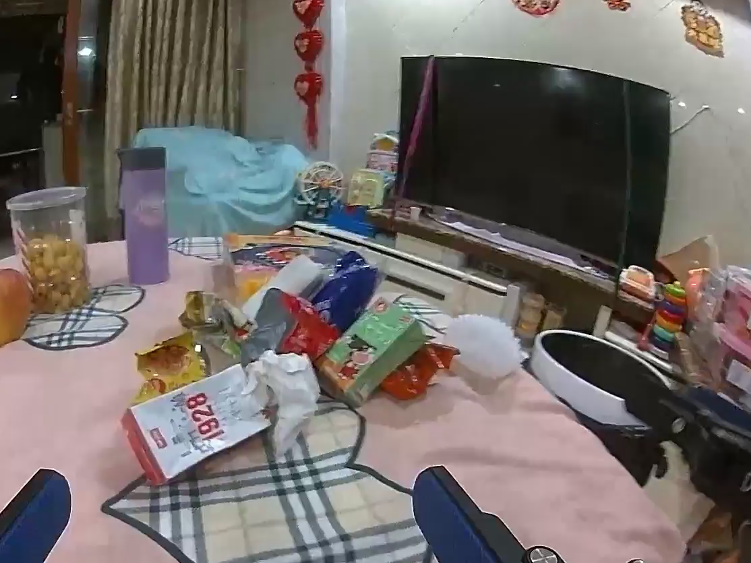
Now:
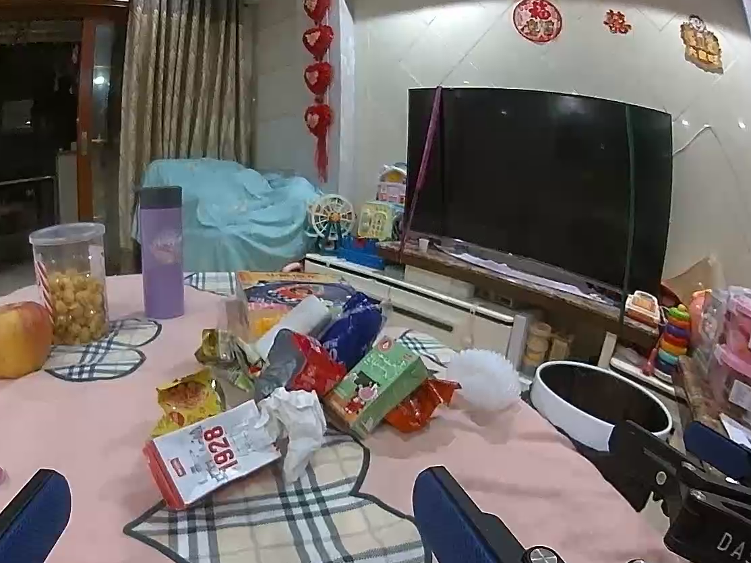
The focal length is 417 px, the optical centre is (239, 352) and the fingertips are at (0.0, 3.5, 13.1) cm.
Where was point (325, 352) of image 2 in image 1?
[316, 313]
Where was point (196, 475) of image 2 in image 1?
[178, 446]
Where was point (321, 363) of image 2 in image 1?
[313, 325]
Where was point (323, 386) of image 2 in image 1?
[315, 349]
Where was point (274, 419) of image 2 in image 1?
[262, 384]
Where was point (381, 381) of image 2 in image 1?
[377, 345]
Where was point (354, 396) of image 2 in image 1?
[348, 360]
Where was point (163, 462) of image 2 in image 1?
[142, 433]
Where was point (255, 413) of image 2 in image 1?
[242, 379]
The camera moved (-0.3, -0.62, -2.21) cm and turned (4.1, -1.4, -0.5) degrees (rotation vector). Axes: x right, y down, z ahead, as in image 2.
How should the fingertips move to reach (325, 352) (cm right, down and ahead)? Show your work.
Same point in image 1: (316, 313)
Lens distortion: small
Corrected for the turn = (316, 313) rotated by (-4.1, 1.4, 0.5) degrees = (326, 344)
Parallax in y = 344 - 352 = -8 px, too small to triangulate
Estimated depth ≈ 35.4 cm
Right of the camera = (x - centre x) * depth / focal length = (325 - 239) * 35.4 / 417 = 7.3 cm
Down from the camera = (y - centre y) * depth / focal length = (352 - 352) * 35.4 / 417 = 0.0 cm
From the fingertips = (right, down, depth) - fingertips = (7.3, 0.0, 35.4) - (0.0, 3.5, 13.1) = (7.3, -3.5, 22.3) cm
Between the fingers? no
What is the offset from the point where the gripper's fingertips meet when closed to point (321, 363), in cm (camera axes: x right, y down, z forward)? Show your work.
Same point in image 1: (313, 325)
Lens distortion: small
Corrected for the turn = (313, 325) rotated by (-4.1, 1.4, 0.5) degrees = (324, 356)
Parallax in y = 356 - 363 = -7 px, too small to triangulate
Estimated depth ≈ 34.1 cm
Right of the camera ≈ 6.9 cm
Down from the camera ≈ 0.9 cm
From the fingertips = (right, down, depth) - fingertips = (6.9, 0.9, 34.1) - (0.0, 3.5, 13.1) = (6.9, -2.6, 21.0) cm
Between the fingers? no
